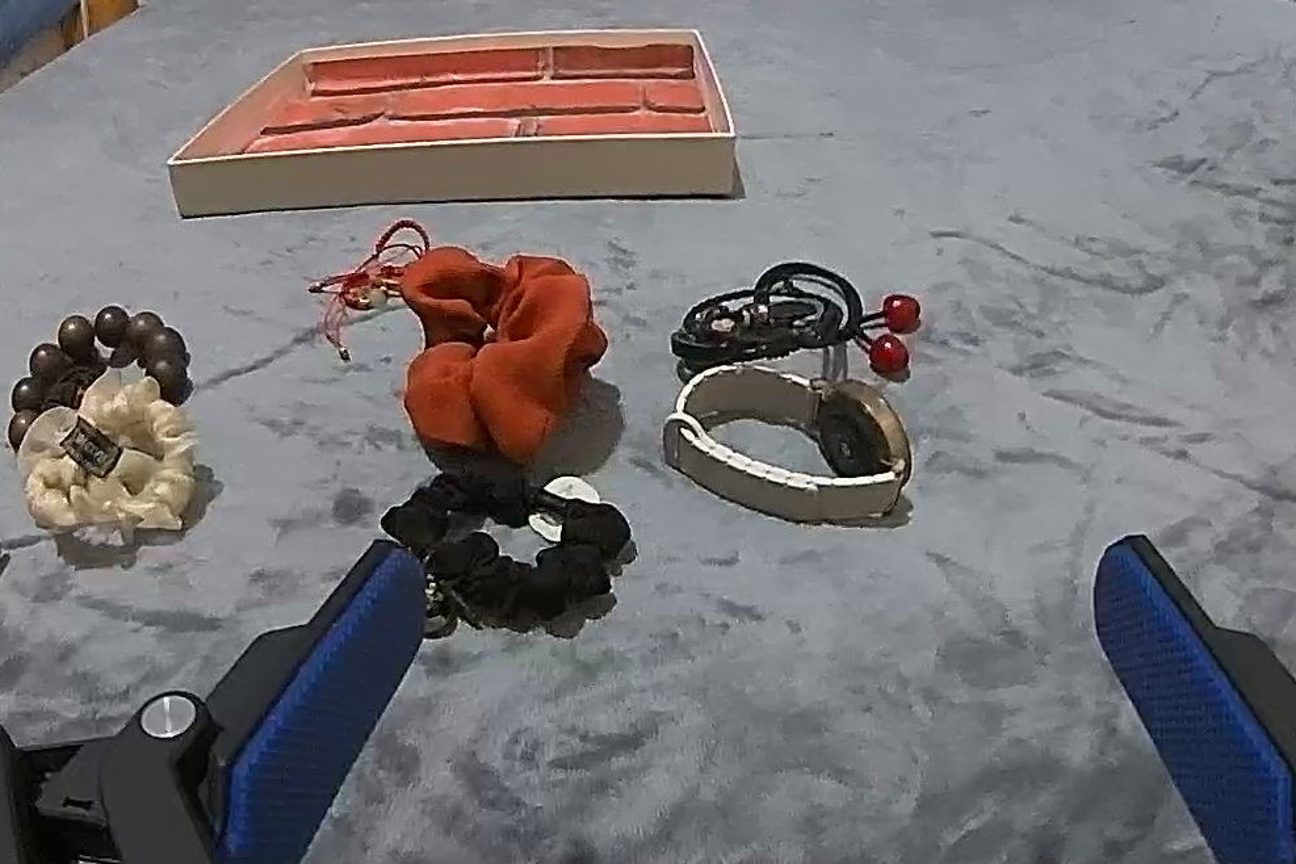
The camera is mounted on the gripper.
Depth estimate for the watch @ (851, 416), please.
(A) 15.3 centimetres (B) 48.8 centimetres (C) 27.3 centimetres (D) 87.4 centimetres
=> (C) 27.3 centimetres
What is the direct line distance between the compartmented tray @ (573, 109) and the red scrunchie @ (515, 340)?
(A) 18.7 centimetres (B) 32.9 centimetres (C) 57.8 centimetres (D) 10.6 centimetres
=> (B) 32.9 centimetres
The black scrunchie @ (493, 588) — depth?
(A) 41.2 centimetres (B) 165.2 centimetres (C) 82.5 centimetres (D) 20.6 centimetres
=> (D) 20.6 centimetres
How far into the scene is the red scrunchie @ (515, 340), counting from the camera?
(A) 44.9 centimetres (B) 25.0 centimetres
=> (B) 25.0 centimetres
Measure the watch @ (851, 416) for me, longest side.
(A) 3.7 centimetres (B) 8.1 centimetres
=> (B) 8.1 centimetres
